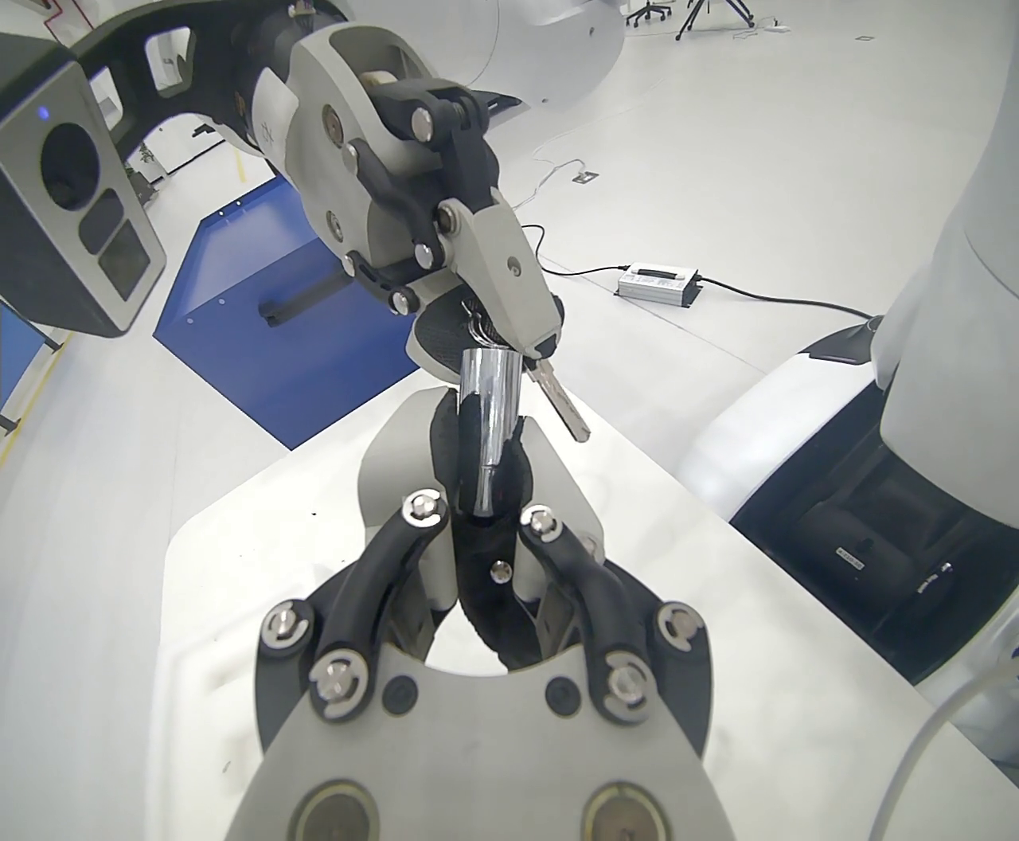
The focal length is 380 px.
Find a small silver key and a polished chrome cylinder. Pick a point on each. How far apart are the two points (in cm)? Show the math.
Small silver key: pixel (543, 375), depth ≈ 13.2 cm
Polished chrome cylinder: pixel (489, 372), depth ≈ 11.5 cm
Difference in the image plane ≈ 1.9 cm
Depth difference = 13.2 - 11.5 = 1.7 cm
Distance = √(difference in the image plane² + depth difference²) = √(1.9² + 1.7²) = 2.5 cm
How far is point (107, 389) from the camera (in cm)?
259.3
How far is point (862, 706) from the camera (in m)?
0.231
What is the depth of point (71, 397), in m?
2.761
